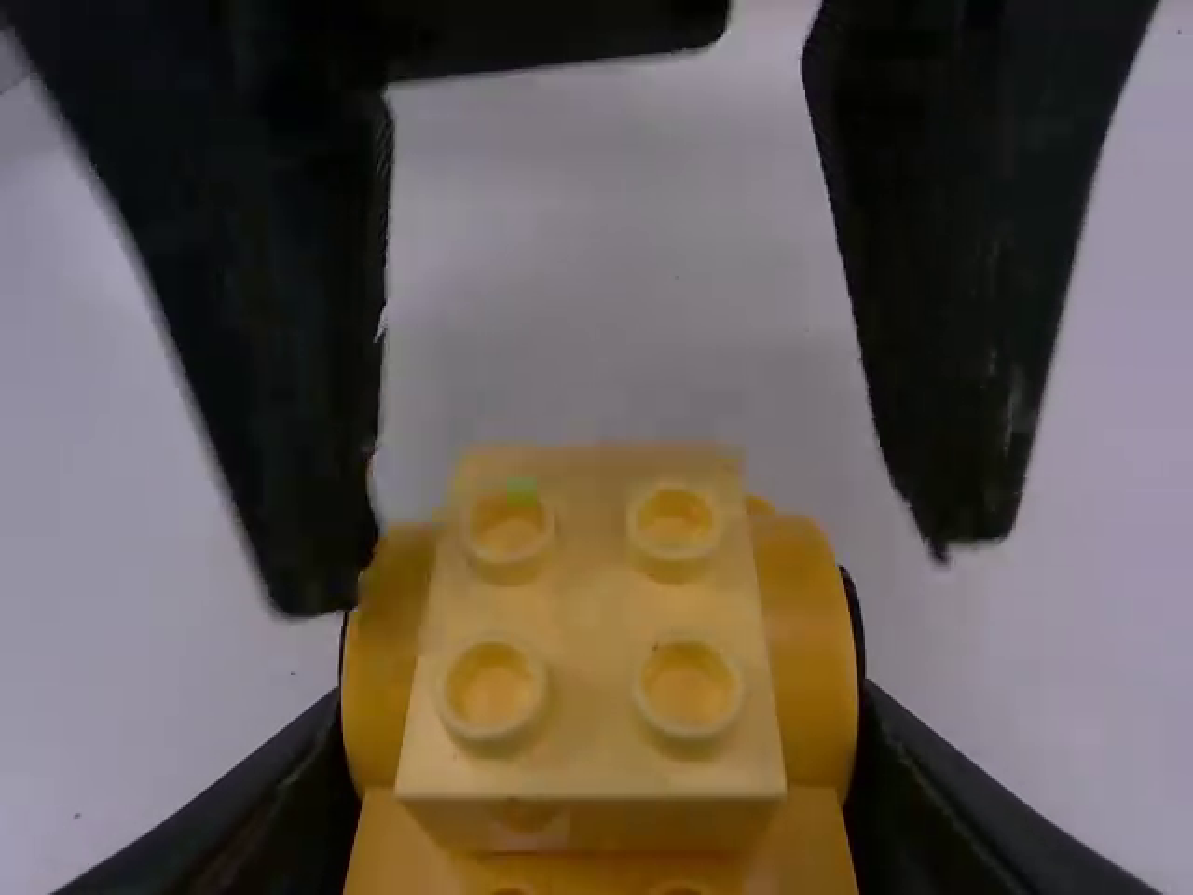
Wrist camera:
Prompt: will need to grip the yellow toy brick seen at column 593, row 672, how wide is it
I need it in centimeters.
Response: From the image, the width of the yellow toy brick seen at column 593, row 672 is estimated at 3.3 centimetres.

